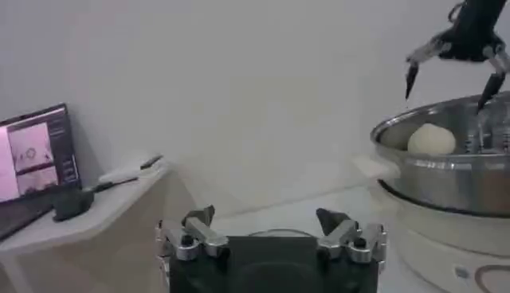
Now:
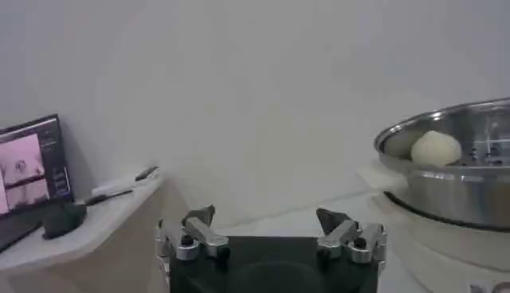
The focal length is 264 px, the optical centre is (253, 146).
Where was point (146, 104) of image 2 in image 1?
[151, 95]
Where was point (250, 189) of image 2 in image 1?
[251, 179]
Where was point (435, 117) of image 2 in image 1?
[431, 111]
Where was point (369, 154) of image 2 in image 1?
[365, 145]
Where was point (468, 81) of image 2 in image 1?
[468, 76]
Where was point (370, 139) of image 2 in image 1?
[367, 133]
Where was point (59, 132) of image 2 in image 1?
[68, 121]
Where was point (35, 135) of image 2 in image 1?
[44, 124]
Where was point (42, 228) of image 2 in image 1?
[53, 211]
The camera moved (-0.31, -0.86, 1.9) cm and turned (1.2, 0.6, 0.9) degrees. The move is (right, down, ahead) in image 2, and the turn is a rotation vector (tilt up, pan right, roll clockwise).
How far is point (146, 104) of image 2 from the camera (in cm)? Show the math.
Match in image 1: (151, 95)
Lens distortion: small
Without the rotation = (151, 95) rotated by (-1.2, -0.6, -0.9) degrees = (147, 102)
Shift in y = 102 - 104 = -2 px, too small to triangulate
Depth by eye ≈ 73.1 cm
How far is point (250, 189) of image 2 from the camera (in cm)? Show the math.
Match in image 1: (251, 179)
Lens distortion: small
Without the rotation = (251, 179) rotated by (-1.2, -0.6, -0.9) degrees = (249, 185)
Shift in y = 185 - 189 = -4 px, too small to triangulate
Depth by eye ≈ 76.3 cm
